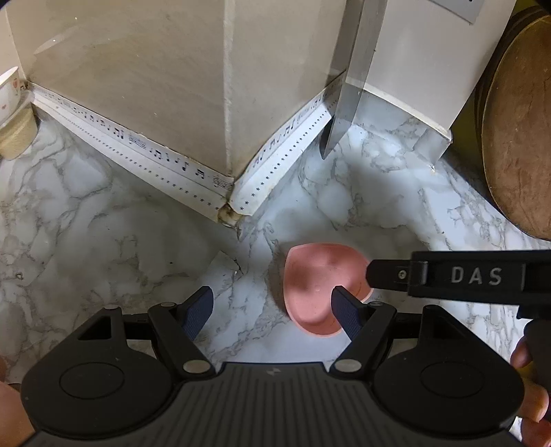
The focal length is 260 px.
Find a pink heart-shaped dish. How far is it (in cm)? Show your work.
Location: (315, 285)
Endpoints: (325, 242), (330, 336)
Size in the image = sqrt((330 - 325)**2 + (336 - 242)**2) = 94 px
Physical size ~ 7.2 cm
Distance = focal length * physical size / size in the image = 260 * 7.2 / 94 = 19.9 cm
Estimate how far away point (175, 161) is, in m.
0.17
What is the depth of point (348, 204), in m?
0.25
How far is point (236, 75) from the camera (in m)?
0.10
